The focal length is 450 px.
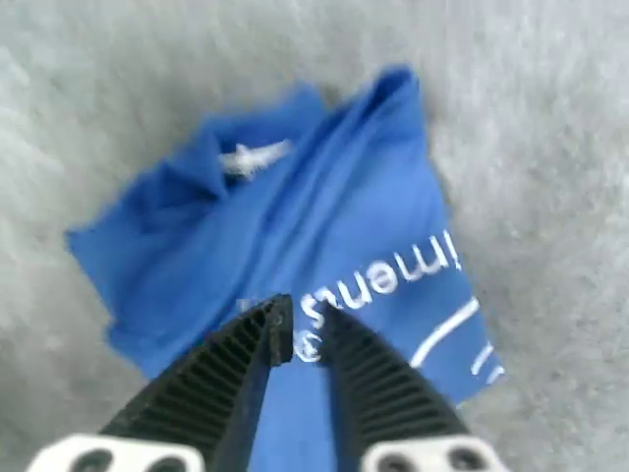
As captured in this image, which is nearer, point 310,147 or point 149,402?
point 149,402

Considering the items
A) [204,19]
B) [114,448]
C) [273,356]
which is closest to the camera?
[114,448]

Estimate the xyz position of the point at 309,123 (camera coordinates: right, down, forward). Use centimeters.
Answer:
(0.0, -4.7, 19.4)

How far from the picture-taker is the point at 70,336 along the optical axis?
21.2 cm

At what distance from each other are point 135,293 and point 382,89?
0.446 feet

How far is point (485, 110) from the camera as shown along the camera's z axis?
20.6cm

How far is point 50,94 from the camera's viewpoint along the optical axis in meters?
0.19

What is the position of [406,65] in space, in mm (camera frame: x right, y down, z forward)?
(43, -75, 200)

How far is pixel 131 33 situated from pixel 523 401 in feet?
0.85

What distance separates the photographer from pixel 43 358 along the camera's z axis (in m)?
0.21

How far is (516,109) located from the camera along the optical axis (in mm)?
207

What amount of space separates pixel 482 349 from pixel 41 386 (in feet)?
0.71

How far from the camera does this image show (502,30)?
200 millimetres

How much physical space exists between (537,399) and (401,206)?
132 mm

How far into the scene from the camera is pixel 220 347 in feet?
0.34

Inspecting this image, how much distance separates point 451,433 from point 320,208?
0.13 m

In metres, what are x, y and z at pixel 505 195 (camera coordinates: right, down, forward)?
(0.094, -0.018, 0.215)

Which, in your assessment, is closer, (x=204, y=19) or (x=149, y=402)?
(x=149, y=402)

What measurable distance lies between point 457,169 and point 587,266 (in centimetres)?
8.5

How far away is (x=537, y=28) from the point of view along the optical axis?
0.659 ft

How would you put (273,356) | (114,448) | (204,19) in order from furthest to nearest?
(204,19) > (273,356) > (114,448)

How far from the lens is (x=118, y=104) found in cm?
18.9

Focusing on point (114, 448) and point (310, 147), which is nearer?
point (114, 448)
